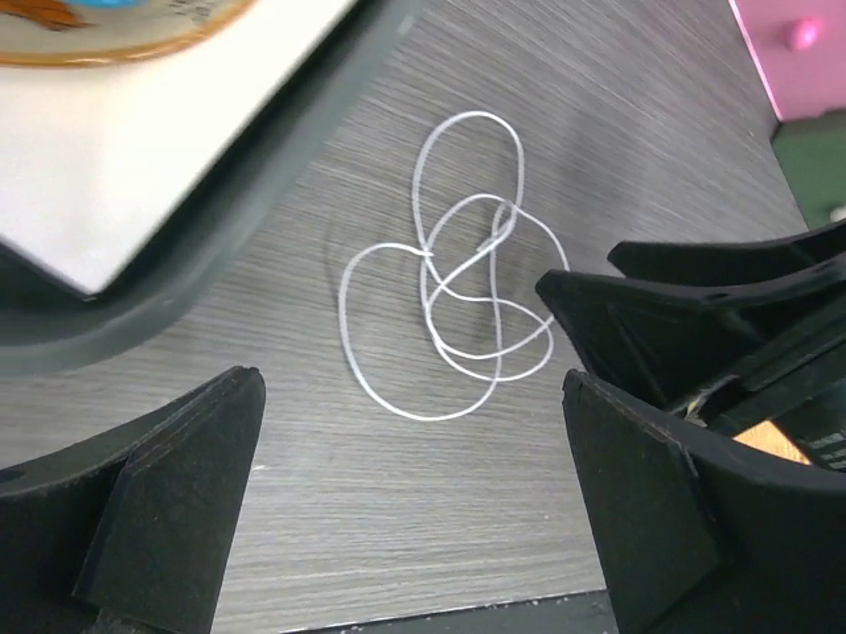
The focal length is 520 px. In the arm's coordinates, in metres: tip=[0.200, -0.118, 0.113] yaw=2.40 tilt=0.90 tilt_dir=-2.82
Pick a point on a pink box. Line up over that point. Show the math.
Pink box: at (795, 38)
Going straight down, the gripper lands at: (296, 337)
Offset right in the picture ≈ 0.343 m
Offset up in the picture ≈ 0.188 m
Picture right, in the arm's axes = (cos(yaw), sin(yaw)) = (cos(2.40), sin(2.40)) = (-0.737, 0.675)
Picture up, in the arm's axes = (-sin(yaw), cos(yaw)) = (-0.675, -0.737)
Move = offset right * picture right + offset up * picture up = 0.343 * (-0.737, 0.675) + 0.188 * (-0.675, -0.737) = (-0.380, 0.093) m
Target = tip + move = (0.200, -0.118) + (-0.380, 0.093) = (-0.180, -0.025) m
Length of the move = sqrt((-0.380)^2 + 0.093^2) = 0.391 m
Lined up before the move (within 0.02 m)? 0.391 >= 0.02, so no
